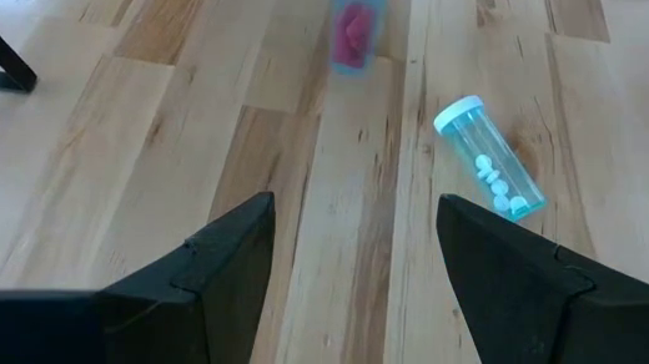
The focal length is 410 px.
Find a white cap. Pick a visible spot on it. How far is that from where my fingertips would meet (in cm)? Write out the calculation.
Where the fingertips would meet: at (364, 213), depth: about 11.0 cm
White cap: at (469, 102), depth: about 19.9 cm
Ahead = object depth - fingertip depth = 19.9 - 11.0 = 8.9 cm
Right of the fingertips: about 6.0 cm
Down from the fingertips: about -3.9 cm
Straight-line distance = sqrt(ahead^2 + right^2 + down^2) = sqrt(8.9^2 + 6.0^2 + (-3.9)^2) = 11.4 cm
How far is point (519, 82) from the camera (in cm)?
23.9
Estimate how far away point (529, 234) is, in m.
0.081
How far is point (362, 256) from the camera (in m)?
0.187
